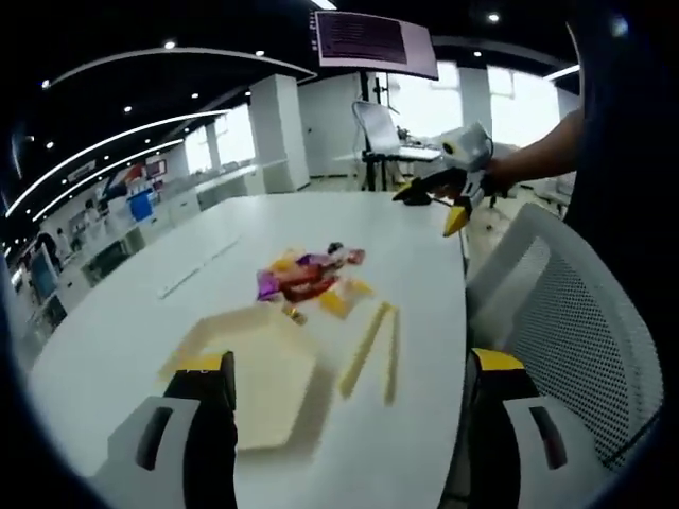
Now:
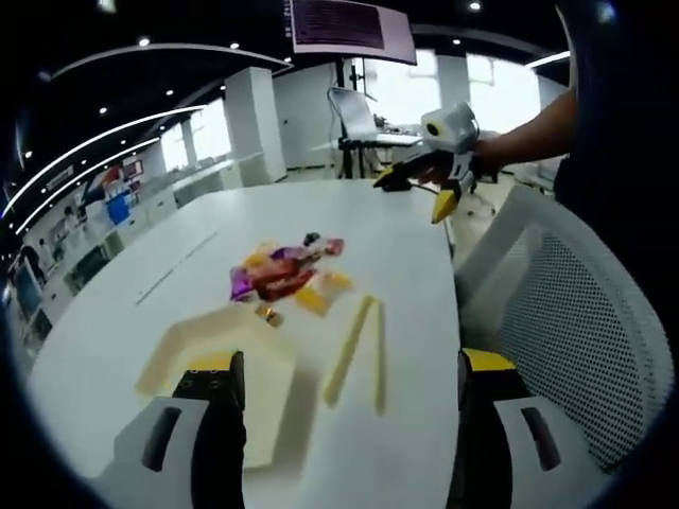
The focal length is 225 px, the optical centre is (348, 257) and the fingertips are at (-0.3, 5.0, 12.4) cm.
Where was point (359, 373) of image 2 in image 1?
[373, 370]
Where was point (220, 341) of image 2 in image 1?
[245, 337]
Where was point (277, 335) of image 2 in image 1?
[301, 333]
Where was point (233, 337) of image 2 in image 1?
[259, 333]
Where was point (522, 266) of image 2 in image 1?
[528, 281]
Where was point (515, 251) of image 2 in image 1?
[522, 267]
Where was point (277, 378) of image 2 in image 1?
[298, 370]
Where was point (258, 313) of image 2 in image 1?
[284, 312]
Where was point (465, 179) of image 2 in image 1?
[475, 196]
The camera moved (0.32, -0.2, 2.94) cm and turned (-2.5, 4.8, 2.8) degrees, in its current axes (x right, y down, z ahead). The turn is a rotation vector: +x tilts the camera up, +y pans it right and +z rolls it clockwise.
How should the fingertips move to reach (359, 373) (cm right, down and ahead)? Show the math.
Match in image 1: (373, 370)
Lens distortion: small
With the camera's turn undone = (373, 370) rotated by (2.5, -4.8, -2.8) degrees = (359, 356)
Parallax in y = 356 - 373 = -17 px
Pixels from centre = 356 - 257 = 99 px
Depth = (focal length * move down - pixels from centre * move ahead) / parallax = (225 * (-0.2) - 99 * 2.94) / (-17) = (-45 - 291.06) / (-17) = -336.06 / (-17) = 19.8 cm
Right of the camera ~ 1.1 cm
Down from the camera ~ 11.3 cm
Offset = (right, down, depth) - fingertips = (1.1, 11.3, 19.8) - (-0.3, 5.0, 12.4) = (1.4, 6.3, 7.4) cm
Between the fingers? no
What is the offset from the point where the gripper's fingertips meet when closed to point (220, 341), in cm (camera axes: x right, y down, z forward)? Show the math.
Match in image 1: (245, 337)
Lens distortion: too large to triangulate
Depth by eye ~ 23.8 cm
Right of the camera ~ -16.4 cm
Down from the camera ~ 10.7 cm
Offset = (right, down, depth) - fingertips = (-16.4, 10.7, 23.8) - (-0.3, 5.0, 12.4) = (-16.1, 5.7, 11.4) cm
Between the fingers? no
